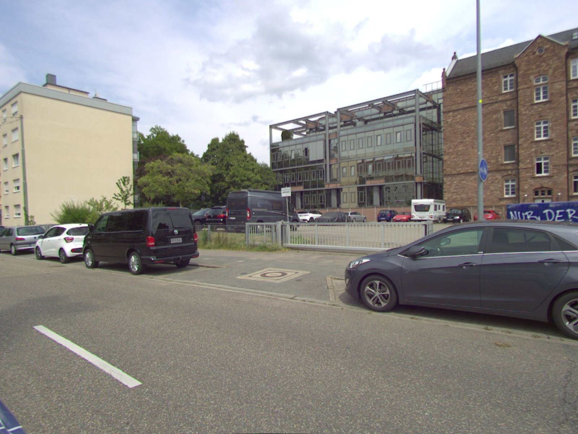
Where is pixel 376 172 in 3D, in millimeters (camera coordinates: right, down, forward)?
(12224, -6097, 51375)

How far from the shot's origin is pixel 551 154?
127ft

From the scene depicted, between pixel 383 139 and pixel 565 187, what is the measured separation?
68.8 ft

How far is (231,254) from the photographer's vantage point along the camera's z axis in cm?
1319

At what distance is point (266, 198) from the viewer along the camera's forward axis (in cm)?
2193

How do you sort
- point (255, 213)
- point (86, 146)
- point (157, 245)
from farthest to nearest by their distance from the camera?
point (86, 146)
point (255, 213)
point (157, 245)

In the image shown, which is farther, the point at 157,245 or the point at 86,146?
the point at 86,146

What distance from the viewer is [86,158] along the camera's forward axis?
4229 cm

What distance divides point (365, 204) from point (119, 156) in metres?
34.1

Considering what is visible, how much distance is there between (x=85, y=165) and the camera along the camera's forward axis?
138 ft

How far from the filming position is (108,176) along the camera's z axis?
146ft

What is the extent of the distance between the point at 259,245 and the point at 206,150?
4833 cm

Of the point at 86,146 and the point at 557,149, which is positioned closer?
the point at 557,149

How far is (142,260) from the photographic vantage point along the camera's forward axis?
10229 millimetres

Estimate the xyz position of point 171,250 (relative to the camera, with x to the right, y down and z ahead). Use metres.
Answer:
(-3.49, 0.96, 10.53)

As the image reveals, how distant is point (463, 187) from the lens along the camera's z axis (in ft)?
146

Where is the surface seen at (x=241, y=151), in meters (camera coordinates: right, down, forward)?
(-8.14, -10.92, 61.67)

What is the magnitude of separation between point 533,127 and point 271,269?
4154 centimetres

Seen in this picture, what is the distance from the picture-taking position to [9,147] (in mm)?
39641

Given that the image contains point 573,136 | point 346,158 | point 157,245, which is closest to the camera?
point 157,245

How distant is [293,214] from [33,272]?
52.5ft

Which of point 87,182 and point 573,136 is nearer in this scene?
point 573,136

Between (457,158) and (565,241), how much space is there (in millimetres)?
44235
